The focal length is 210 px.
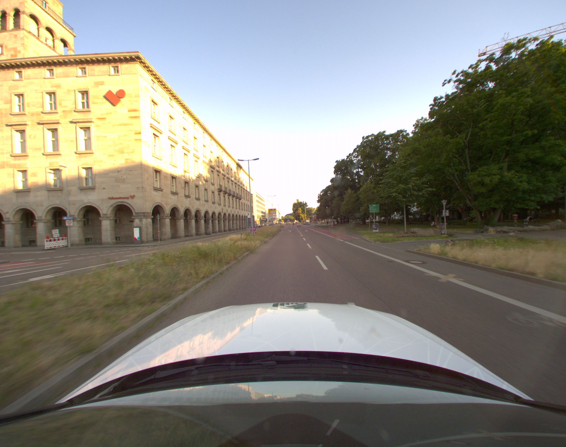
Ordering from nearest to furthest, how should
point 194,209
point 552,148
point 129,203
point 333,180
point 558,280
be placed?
1. point 558,280
2. point 552,148
3. point 129,203
4. point 194,209
5. point 333,180

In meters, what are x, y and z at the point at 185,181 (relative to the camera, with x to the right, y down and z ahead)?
(-15.51, -6.16, 32.33)

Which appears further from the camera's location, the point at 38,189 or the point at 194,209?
the point at 194,209

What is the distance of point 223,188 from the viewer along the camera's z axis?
1973 inches

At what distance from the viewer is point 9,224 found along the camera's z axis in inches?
916

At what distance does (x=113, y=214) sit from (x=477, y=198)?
38455 millimetres

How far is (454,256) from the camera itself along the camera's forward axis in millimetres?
8215

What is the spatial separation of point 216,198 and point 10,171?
27260mm

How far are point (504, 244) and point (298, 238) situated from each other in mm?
14690

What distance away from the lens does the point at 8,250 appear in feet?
73.8

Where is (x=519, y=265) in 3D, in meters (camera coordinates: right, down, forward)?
(6.68, 1.22, 6.08)

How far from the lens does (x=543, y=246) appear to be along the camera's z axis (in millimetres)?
8866

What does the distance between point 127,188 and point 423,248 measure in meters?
27.6

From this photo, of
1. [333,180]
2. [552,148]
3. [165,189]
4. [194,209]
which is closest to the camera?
[552,148]

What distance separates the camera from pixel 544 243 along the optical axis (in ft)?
30.7

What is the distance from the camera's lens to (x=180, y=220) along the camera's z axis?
99.9 ft

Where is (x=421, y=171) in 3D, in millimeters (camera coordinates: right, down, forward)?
(13004, -4902, 20543)

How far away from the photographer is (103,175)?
75.4 feet

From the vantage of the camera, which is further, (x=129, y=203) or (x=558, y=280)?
(x=129, y=203)

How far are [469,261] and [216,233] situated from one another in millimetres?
43069

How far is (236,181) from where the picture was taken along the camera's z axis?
208 feet

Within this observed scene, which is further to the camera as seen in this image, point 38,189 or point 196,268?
point 38,189

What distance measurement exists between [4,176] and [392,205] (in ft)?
167
